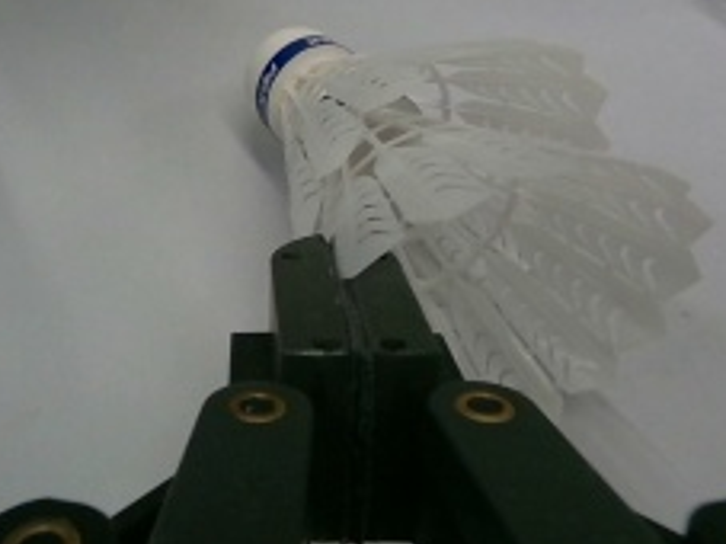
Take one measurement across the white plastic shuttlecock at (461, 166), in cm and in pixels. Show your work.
Real size ≈ 9.9 cm
Edge pixels: (291, 30), (660, 326)
Size in pixels = √((660 − 291)² + (326 − 30)²) = 473 px
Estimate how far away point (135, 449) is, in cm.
13.0
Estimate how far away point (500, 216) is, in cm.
11.3
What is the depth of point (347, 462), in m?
0.08
